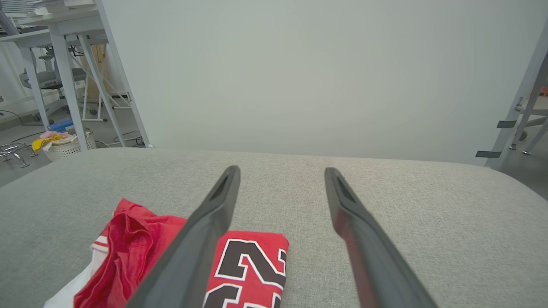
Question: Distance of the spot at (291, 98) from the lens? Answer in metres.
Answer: 0.643 metres, roughly.

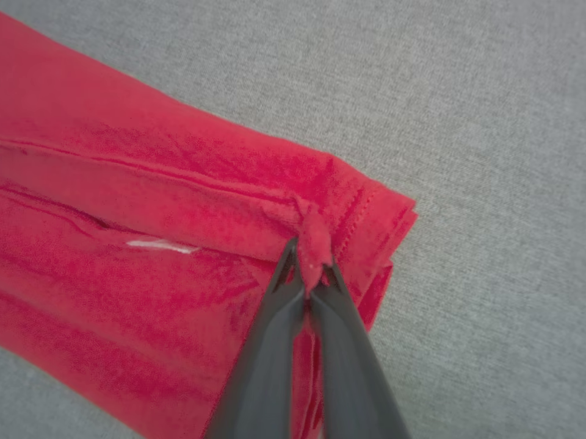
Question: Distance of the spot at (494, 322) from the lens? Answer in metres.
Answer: 0.122 metres, roughly.

